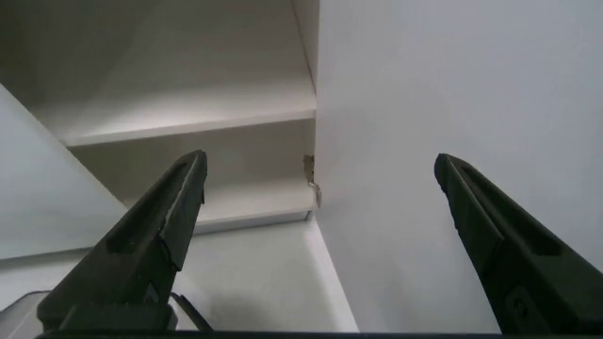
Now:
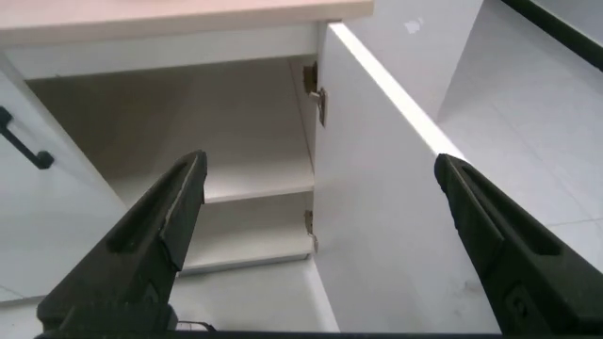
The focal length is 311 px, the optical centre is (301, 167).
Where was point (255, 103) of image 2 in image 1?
[241, 15]
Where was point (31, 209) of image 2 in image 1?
out of view
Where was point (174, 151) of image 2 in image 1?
[131, 71]
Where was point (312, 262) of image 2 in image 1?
[314, 221]
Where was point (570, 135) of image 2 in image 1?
out of view
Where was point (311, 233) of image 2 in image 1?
[312, 182]
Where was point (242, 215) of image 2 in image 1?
[229, 165]
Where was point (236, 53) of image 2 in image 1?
out of view
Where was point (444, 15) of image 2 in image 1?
out of view
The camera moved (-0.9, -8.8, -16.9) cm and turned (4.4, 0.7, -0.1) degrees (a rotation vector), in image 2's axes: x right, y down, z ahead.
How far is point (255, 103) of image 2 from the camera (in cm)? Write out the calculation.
In image 1: (241, 15)
Lens distortion: small
Corrected for the turn = (241, 15) rotated by (-4.4, -0.7, 0.1) degrees = (239, 43)
Parallax in y = 43 - 103 = -60 px
Pixels from centre = 43 - 167 = -124 px
Depth = (focal length * move down - pixels from centre * move ahead) / parallax = (311 * (-8.8) - (-124) * (-16.9)) / (-60) = (-2736.8 - 2095.6) / (-60) = -4832.4 / (-60) = 80.5 cm
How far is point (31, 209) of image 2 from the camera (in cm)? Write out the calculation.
In image 1: out of view, so can't triangulate
Depth ≈ 55.9 cm
